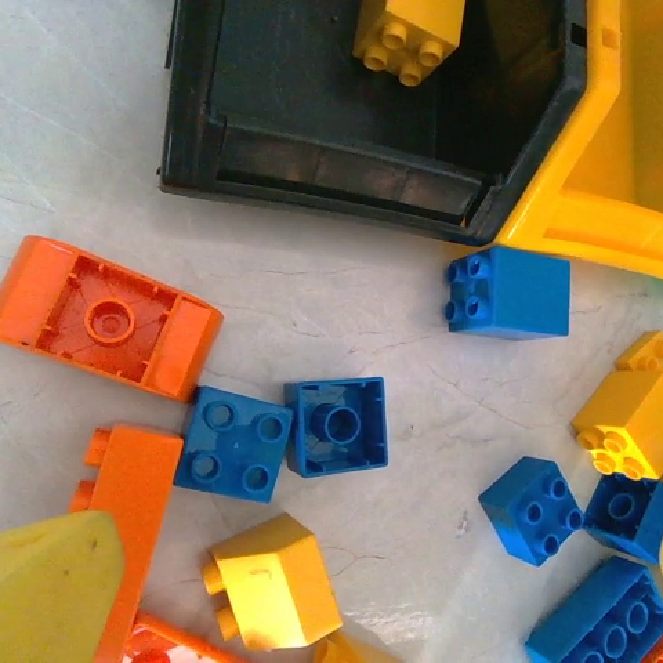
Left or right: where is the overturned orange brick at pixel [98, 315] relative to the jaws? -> Left for the overturned orange brick at pixel [98, 315].
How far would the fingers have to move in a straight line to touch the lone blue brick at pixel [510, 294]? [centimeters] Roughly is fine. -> Something like 14 centimeters.
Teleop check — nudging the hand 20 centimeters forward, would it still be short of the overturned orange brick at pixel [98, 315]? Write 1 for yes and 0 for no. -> 0
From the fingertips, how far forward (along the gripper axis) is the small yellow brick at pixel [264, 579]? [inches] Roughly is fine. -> That'd be 2 inches.
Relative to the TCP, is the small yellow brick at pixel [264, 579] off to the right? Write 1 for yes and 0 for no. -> 0
